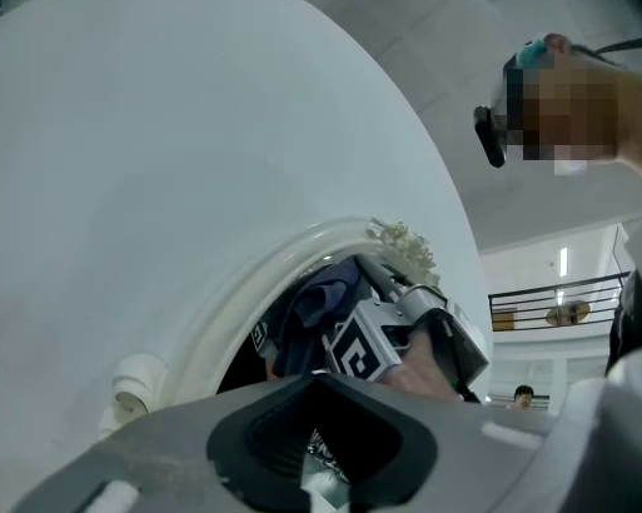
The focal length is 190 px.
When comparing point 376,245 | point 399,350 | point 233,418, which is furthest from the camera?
point 376,245

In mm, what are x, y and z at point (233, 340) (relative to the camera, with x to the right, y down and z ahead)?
(-86, 82, 162)

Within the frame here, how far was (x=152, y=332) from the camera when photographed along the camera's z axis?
0.472 ft

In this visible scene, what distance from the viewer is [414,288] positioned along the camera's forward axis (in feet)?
0.54

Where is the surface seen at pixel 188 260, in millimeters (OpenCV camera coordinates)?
(-147, 2, 183)

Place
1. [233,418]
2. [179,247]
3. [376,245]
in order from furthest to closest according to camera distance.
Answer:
[376,245], [179,247], [233,418]

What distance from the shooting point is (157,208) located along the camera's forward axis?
0.573ft

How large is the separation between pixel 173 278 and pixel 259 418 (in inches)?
7.24

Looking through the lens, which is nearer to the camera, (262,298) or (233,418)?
(233,418)

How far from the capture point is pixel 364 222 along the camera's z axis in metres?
0.31

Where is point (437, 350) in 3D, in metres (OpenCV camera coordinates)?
(0.108, 0.084, 0.146)

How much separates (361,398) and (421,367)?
0.09m

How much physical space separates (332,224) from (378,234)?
3.91 inches

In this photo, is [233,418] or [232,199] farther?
[232,199]

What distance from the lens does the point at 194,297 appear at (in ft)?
0.58

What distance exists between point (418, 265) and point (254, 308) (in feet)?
1.14

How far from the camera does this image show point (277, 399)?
0.07m

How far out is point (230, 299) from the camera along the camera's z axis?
0.17 metres

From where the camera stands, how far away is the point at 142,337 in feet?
0.45

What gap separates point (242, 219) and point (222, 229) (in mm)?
29

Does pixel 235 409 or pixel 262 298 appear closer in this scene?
pixel 235 409

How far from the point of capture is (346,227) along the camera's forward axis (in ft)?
0.93

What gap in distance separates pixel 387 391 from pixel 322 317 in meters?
0.10
